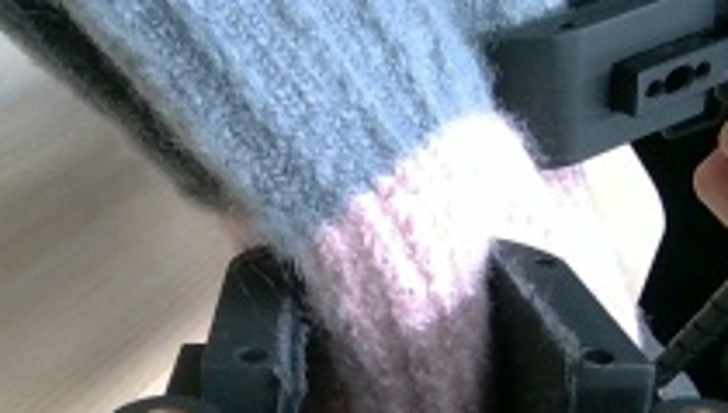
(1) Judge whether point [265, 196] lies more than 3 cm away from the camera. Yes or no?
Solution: Yes
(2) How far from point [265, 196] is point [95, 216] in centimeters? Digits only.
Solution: 12.2
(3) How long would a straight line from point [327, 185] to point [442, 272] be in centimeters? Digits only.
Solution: 1.8
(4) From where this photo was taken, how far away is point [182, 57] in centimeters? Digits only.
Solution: 8.1
